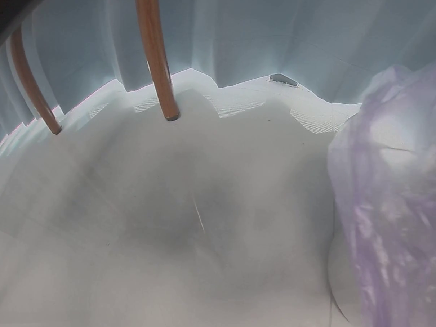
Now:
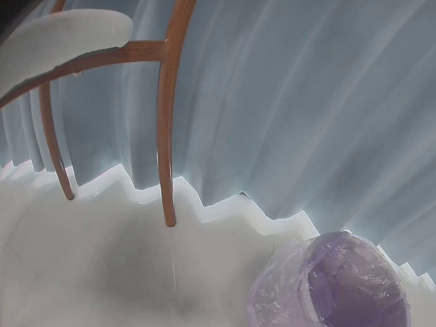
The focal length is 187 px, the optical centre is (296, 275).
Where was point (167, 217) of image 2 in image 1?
[166, 108]
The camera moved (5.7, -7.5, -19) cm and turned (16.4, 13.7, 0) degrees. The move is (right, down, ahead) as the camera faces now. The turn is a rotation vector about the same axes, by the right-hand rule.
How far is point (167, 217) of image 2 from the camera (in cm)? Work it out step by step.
In image 1: (166, 108)
Lens distortion: too large to triangulate
Depth by eye ~ 41.4 cm
